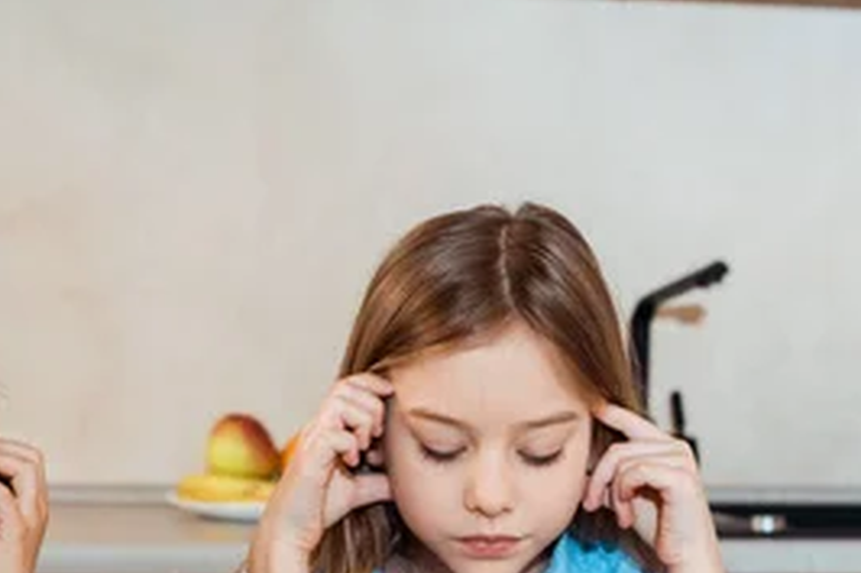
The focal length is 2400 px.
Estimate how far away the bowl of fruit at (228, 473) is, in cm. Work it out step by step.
Edge pixels: (257, 418), (197, 515)
Actual span ≈ 14.4 cm
Span in the image = √((257 - 197)² + (515 - 418)²) = 114 px
Depth = focal length × actual span / span in the image = 2400 × 14.4 / 114 = 303.2 cm
